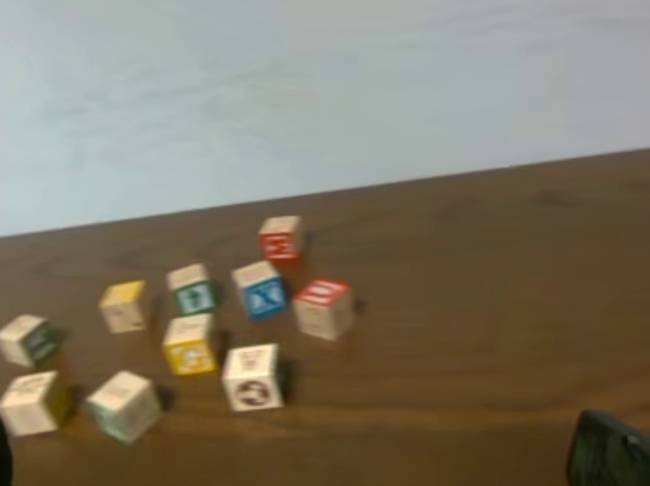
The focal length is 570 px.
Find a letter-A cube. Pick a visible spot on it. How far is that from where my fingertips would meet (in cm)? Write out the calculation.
Where the fingertips would meet: at (279, 463), depth ~ 9.5 cm
Letter-A cube: at (323, 302), depth ~ 39.0 cm
Forward = object depth - fingertip depth = 39.0 - 9.5 = 29.5 cm
Right of the fingertips ~ 3.0 cm
Down from the fingertips ~ -0.3 cm
Total distance = sqrt(forward**2 + right**2 + down**2) = sqrt(29.5**2 + 3.0**2 + (-0.3)**2) = 29.7 cm
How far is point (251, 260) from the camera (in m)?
0.53
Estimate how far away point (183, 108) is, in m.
0.60
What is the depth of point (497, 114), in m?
0.55
